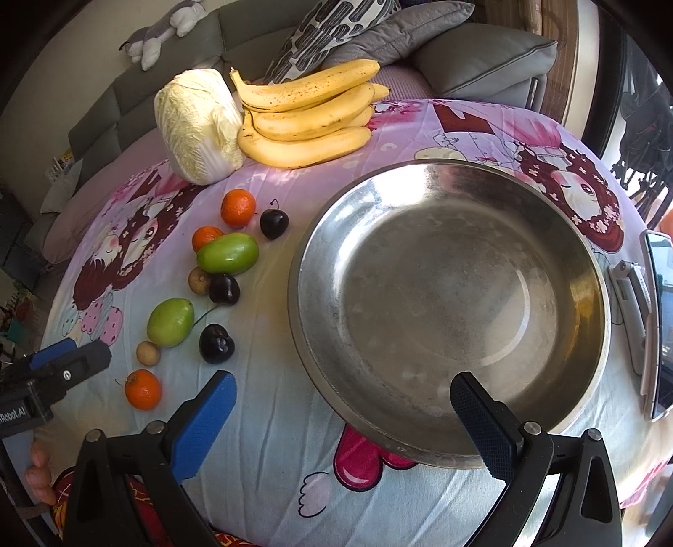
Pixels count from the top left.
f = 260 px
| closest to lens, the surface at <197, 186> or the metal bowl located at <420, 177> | metal bowl located at <420, 177> |
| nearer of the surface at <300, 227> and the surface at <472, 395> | surface at <472, 395> |
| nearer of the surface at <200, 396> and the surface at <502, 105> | surface at <200, 396> |
